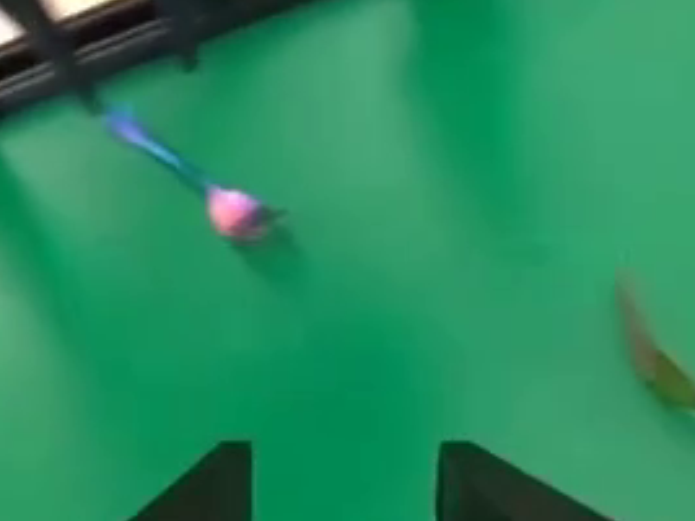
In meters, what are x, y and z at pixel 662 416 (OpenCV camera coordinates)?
(0.107, 0.054, 0.296)

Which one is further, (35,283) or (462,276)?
(35,283)

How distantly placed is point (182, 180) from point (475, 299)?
192 mm

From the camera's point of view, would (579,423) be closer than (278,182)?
Yes

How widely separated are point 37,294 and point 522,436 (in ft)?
0.874

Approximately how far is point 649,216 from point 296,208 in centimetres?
16.2

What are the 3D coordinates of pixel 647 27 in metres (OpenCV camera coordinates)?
(0.145, -0.114, 0.436)

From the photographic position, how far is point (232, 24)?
0.552 m

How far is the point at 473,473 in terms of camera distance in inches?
3.65

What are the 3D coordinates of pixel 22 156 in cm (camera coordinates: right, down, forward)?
(-21.2, -6.7, 53.2)

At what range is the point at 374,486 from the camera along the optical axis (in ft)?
1.006

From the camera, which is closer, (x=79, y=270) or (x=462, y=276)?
(x=462, y=276)

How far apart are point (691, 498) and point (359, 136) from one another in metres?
0.245

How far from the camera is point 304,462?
0.322 meters

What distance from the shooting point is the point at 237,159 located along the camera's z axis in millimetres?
462

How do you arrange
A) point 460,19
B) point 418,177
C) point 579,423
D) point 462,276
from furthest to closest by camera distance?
point 460,19
point 418,177
point 462,276
point 579,423

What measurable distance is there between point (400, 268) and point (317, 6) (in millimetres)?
239

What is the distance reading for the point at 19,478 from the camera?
0.354m

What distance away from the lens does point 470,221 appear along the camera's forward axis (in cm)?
38.3

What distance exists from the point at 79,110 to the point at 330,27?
0.569 ft

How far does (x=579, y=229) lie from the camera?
36.2 cm

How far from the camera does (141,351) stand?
385 mm

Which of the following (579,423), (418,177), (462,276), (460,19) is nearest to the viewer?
(579,423)
